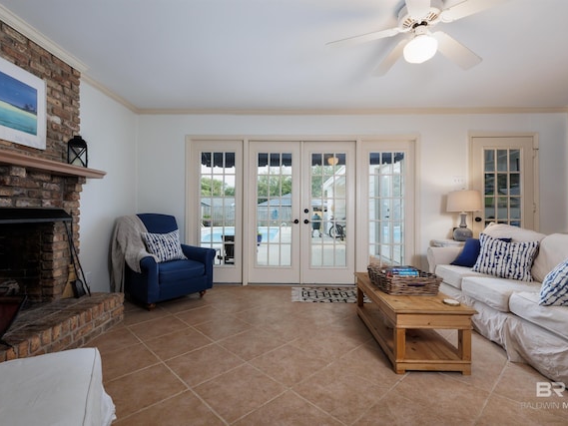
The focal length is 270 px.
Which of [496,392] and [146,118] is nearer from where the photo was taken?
[496,392]

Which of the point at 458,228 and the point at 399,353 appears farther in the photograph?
the point at 458,228

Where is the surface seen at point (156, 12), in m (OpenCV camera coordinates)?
(-0.90, -1.42, 1.87)

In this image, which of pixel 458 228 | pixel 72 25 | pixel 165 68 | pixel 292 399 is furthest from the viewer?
pixel 458 228

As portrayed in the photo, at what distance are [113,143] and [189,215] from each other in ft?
4.11

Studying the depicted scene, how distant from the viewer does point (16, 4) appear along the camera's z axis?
5.98 ft

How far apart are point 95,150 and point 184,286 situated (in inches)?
69.8

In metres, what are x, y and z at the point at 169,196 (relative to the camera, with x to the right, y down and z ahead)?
(-1.61, -0.24, 3.72)

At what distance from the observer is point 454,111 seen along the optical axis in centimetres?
358

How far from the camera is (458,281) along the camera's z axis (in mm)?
2526

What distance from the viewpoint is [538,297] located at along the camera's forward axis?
181 centimetres

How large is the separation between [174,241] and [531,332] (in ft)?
10.9

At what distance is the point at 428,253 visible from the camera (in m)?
3.11

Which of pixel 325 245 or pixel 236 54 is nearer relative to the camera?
pixel 236 54

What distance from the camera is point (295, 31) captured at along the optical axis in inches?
81.0

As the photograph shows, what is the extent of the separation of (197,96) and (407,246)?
3.37 metres

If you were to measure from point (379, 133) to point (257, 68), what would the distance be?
1919mm

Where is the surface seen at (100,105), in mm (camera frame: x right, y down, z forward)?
(-2054, -1206, 2963)

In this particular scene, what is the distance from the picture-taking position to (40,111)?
2.20m

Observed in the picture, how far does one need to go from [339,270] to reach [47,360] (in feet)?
10.5

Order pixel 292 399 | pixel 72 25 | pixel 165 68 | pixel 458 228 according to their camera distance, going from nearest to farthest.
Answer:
pixel 292 399, pixel 72 25, pixel 165 68, pixel 458 228

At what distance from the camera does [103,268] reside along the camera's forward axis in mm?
3032

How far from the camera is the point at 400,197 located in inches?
145
